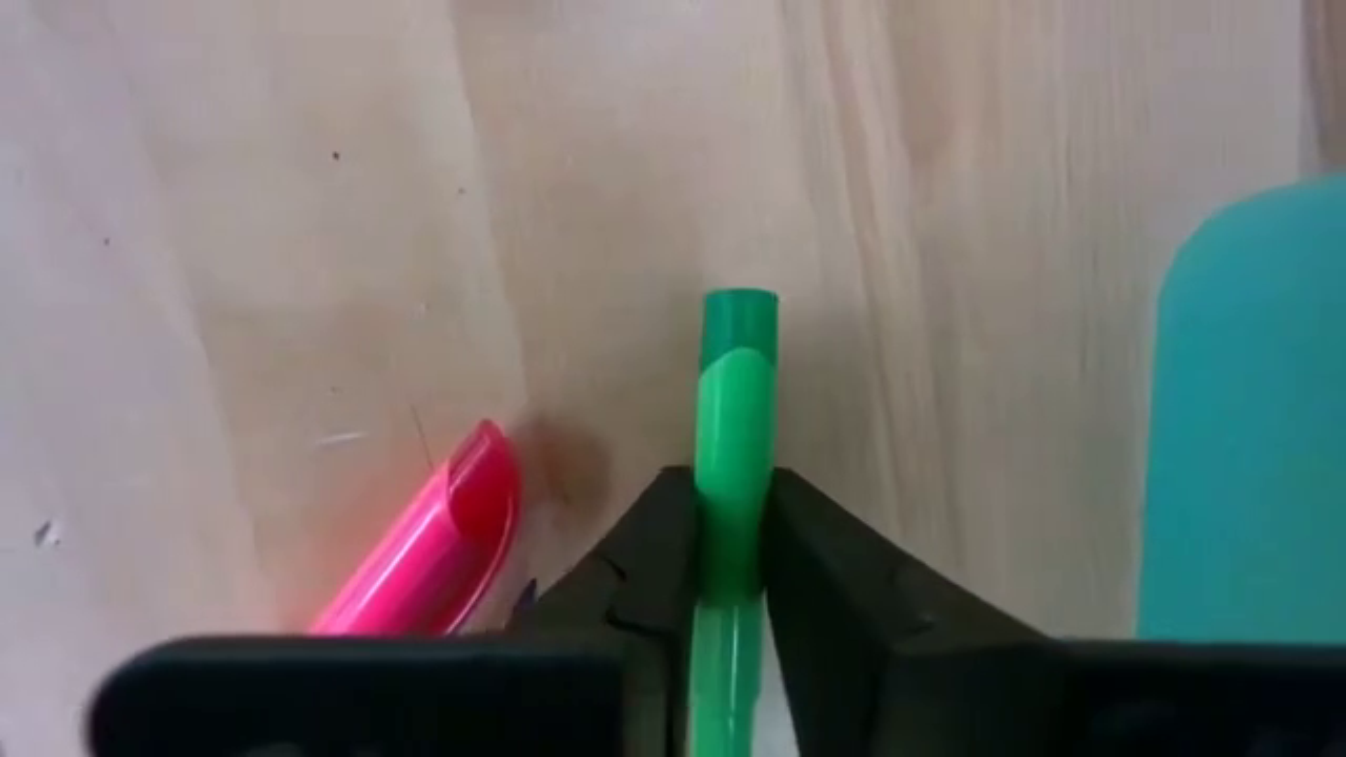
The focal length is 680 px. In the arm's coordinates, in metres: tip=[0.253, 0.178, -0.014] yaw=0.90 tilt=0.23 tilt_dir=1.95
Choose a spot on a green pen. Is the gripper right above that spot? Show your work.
Green pen: at (735, 453)
Going straight down, the gripper lands at: (739, 501)
Gap right in the image ≈ -0.004 m
Gap up in the image ≈ 0.012 m
Image right, in the arm's axes = (cos(yaw), sin(yaw)) = (cos(0.90), sin(0.90)) = (0.622, 0.783)
Image up, in the arm's axes = (-sin(yaw), cos(yaw)) = (-0.783, 0.622)
Move = gap right × image right + gap up × image up = -0.004 × (0.622, 0.783) + 0.012 × (-0.783, 0.622) = (-0.012, 0.004) m
Target = tip + move = (0.253, 0.178) + (-0.012, 0.004) = (0.241, 0.182) m
Length of the move = √((-0.012)² + 0.004²) = 0.013 m
Lined up (within 0.02 m)? 0.013 < 0.02, so yes
